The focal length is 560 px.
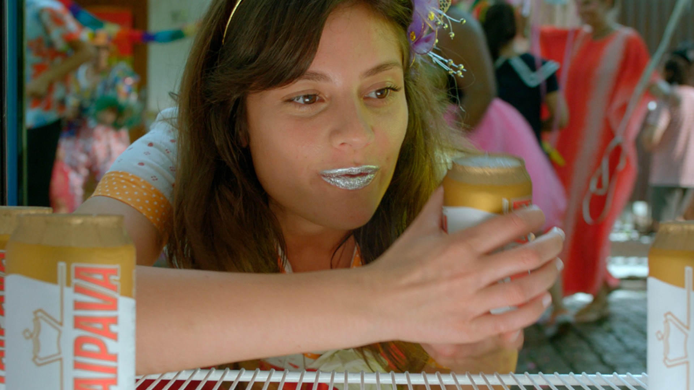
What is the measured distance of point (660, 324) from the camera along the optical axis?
1.54 ft

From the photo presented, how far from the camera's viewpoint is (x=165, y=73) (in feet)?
8.99

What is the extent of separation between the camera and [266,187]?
1.00 metres

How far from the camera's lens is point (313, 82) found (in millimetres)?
875

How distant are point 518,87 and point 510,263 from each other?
2432mm

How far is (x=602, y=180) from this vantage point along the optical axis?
290cm

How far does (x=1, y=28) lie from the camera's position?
897 millimetres

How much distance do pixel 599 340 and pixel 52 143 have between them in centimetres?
272

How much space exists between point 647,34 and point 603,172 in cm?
76

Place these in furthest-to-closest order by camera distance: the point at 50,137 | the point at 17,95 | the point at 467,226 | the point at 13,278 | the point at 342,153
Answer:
the point at 50,137
the point at 17,95
the point at 342,153
the point at 467,226
the point at 13,278

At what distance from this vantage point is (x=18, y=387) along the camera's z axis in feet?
1.37

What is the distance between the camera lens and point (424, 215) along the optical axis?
56cm

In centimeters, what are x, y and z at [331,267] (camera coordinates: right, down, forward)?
(-3, 14, 111)

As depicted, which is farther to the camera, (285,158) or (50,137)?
(50,137)

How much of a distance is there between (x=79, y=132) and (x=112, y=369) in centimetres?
246

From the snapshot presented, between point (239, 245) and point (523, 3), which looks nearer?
point (239, 245)

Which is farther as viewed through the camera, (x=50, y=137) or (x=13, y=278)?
(x=50, y=137)

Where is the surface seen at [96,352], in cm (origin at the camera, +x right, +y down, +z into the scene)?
(-19, 12, 42)

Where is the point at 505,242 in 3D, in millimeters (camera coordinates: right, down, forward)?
(139, 41, 493)

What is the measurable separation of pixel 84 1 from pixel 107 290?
279 cm

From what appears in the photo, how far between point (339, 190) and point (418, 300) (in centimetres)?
41

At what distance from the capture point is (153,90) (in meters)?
2.80

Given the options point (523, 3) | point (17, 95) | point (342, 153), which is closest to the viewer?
point (342, 153)
